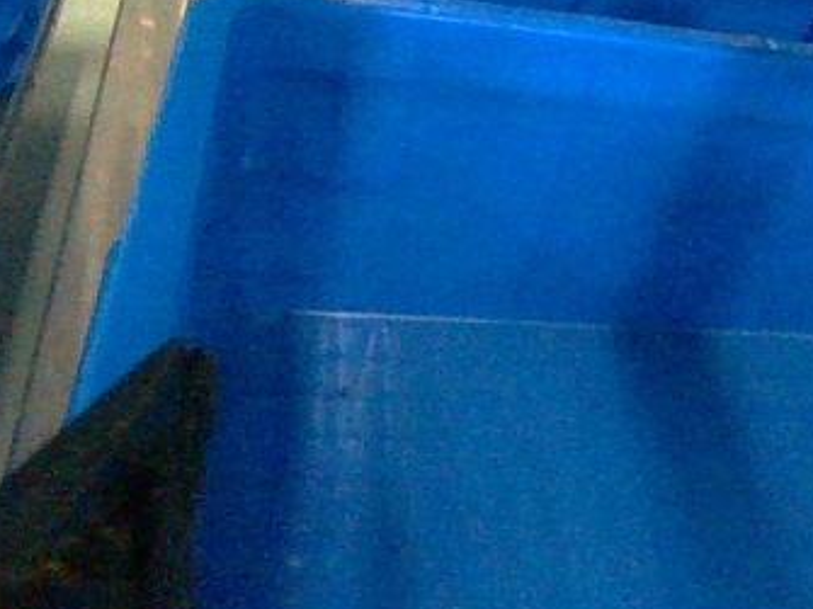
Would taping a card over the left half of the image leave the blue box at (566, 299) mostly uncovered?
Answer: yes
To drag the blue box at (566, 299) toward the centre of the photo, which way should it be pulled, right or left?
Answer: left
